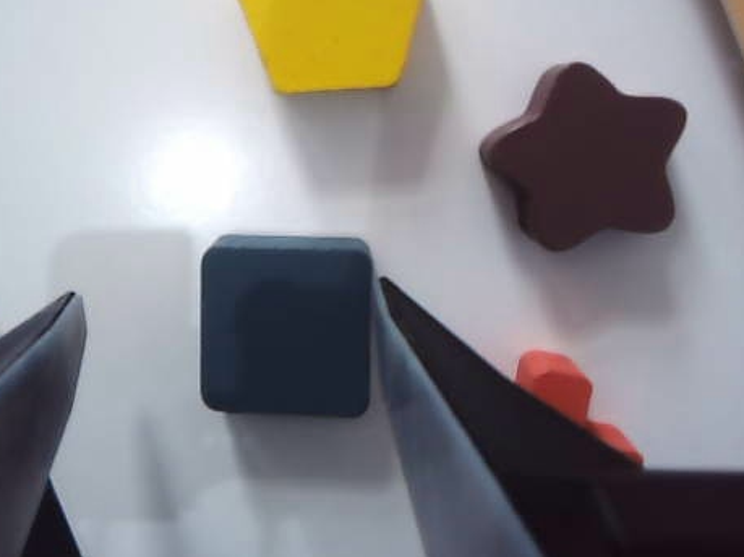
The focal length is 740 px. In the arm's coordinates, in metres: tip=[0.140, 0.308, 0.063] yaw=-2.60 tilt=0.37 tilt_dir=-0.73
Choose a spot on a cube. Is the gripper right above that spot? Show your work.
Cube: at (289, 326)
Going straight down, the gripper lands at: (228, 303)
Offset right in the picture ≈ 0.012 m
Offset up in the picture ≈ -0.004 m
Picture right, in the arm's axes = (cos(yaw), sin(yaw)) = (cos(-2.60), sin(-2.60)) = (-0.857, -0.516)
Picture up, in the arm's axes = (-sin(yaw), cos(yaw)) = (0.516, -0.857)
Move = offset right × picture right + offset up × picture up = 0.012 × (-0.857, -0.516) + (-0.004) × (0.516, -0.857) = (-0.012, -0.003) m
Target = tip + move = (0.140, 0.308) + (-0.012, -0.003) = (0.128, 0.305) m
Distance to move = √((-0.012)² + (-0.003)²) = 0.012 m
Lined up (within 0.02 m)? 0.012 < 0.02, so yes
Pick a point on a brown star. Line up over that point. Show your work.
Brown star: at (585, 154)
Going straight down, the gripper lands at: (228, 303)
Offset right in the picture ≈ 0.061 m
Offset up in the picture ≈ 0.033 m
Picture right, in the arm's axes = (cos(yaw), sin(yaw)) = (cos(-2.60), sin(-2.60)) = (-0.857, -0.516)
Picture up, in the arm's axes = (-sin(yaw), cos(yaw)) = (0.516, -0.857)
Move = offset right × picture right + offset up × picture up = 0.061 × (-0.857, -0.516) + 0.033 × (0.516, -0.857) = (-0.035, -0.060) m
Target = tip + move = (0.140, 0.308) + (-0.035, -0.060) = (0.105, 0.248) m
Distance to move = √((-0.035)² + (-0.060)²) = 0.069 m
Lined up before moving (within 0.02 m)? 0.069 ≥ 0.02, so no
